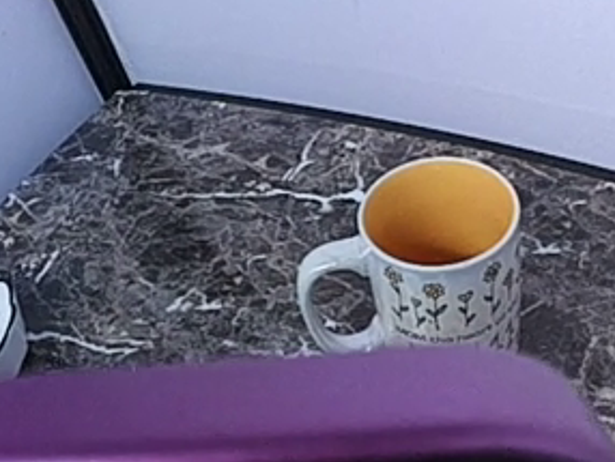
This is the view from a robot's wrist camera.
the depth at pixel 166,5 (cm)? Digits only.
73.5
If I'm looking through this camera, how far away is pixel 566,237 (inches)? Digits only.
20.4
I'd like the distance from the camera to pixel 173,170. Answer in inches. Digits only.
26.7
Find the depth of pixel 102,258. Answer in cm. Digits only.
61.0
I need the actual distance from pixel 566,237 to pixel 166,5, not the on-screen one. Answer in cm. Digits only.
46.0
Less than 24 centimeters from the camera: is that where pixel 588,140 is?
No
